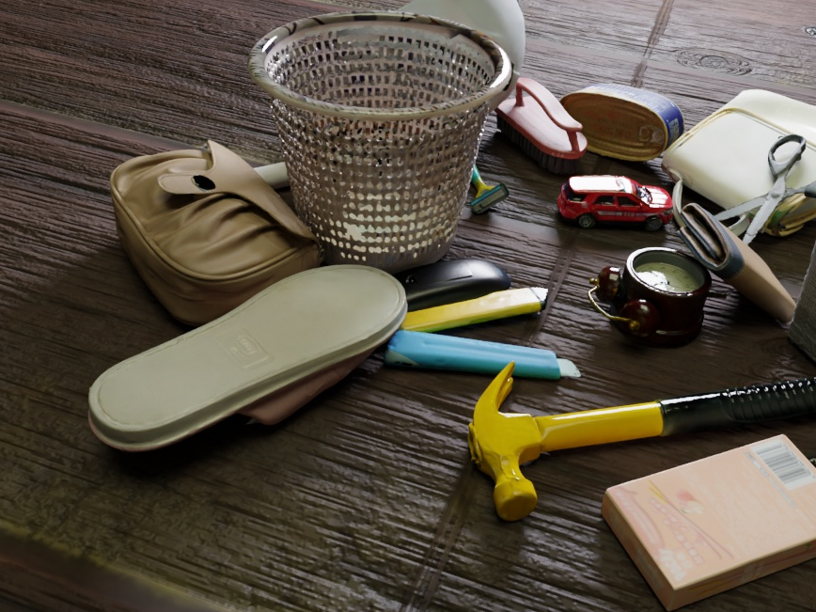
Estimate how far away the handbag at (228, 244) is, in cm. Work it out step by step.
Edge pixels: (138, 156), (220, 317)
Real span across the view ≈ 16.2 cm
Span in the image = √((220 − 138)² + (317 − 156)²) = 181 px
Focal length ≈ 860 px
Depth = focal length × real span ÷ span in the image = 860 × 16.2 ÷ 181 = 77.0 cm
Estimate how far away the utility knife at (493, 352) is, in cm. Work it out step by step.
Edge pixels: (385, 347), (578, 369)
Real span across the view ≈ 16.0 cm
Span in the image = √((578 − 385)² + (369 − 347)²) = 194 px
Depth = focal length × real span ÷ span in the image = 860 × 16.0 ÷ 194 = 70.9 cm
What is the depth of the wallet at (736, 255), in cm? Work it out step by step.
Edge pixels: (676, 214), (794, 312)
Real span across the view ≈ 13.9 cm
Span in the image = √((794 − 676)² + (312 − 214)²) = 153 px
Depth = focal length × real span ÷ span in the image = 860 × 13.9 ÷ 153 = 78.1 cm
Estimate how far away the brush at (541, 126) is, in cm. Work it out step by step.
Edge pixels: (499, 104), (578, 171)
Real span across the view ≈ 12.0 cm
Span in the image = √((578 − 499)² + (171 − 104)²) = 104 px
Depth = focal length × real span ÷ span in the image = 860 × 12.0 ÷ 104 = 99.2 cm
